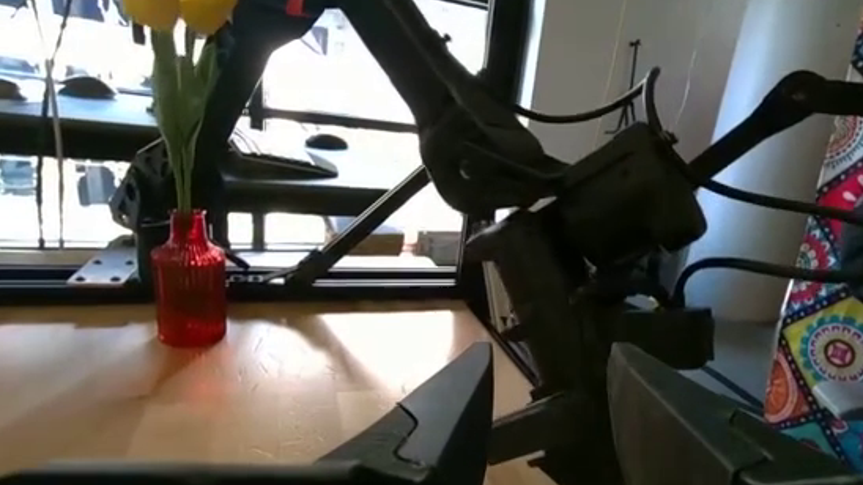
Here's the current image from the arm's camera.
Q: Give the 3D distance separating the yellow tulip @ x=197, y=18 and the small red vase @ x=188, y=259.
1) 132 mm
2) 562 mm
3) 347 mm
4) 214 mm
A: 4
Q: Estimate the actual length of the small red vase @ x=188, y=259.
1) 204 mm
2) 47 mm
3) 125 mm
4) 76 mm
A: 3
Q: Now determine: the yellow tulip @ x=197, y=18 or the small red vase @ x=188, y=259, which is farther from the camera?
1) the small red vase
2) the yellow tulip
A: 1
